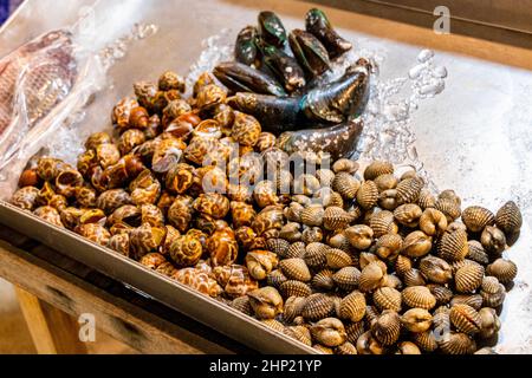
The span of the striped shell at (456, 344) along its longest direction is 2.9 centimeters.
Of the shellfish pile at (281, 223) and the striped shell at (456, 344), the one with the larger depth is the shellfish pile.
From the image, the width of the pile of mussel at (298, 84) is estimated at 16.2 centimeters.
